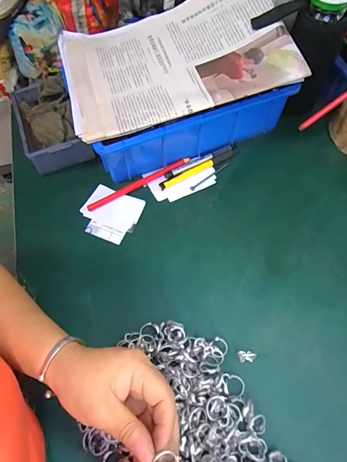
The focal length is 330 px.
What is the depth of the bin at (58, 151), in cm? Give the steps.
Edge pixels: (15, 91), (77, 165)
Physical size parallel to the image plane ≈ 15.0 cm
Size in pixels = sqrt((77 - 15)^2 + (165 - 91)^2) = 97 px
Depth = focal length * physical size / size in pixels = 330 * 15.0 / 97 = 51.0 cm
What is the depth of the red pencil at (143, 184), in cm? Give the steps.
Edge pixels: (88, 209), (189, 158)
Physical size parallel to the image plane ≈ 16.5 cm
Size in pixels = sqrt((189 - 88)^2 + (209 - 158)^2) = 113 px
Depth = focal length * physical size / size in pixels = 330 * 16.5 / 113 = 48.2 cm
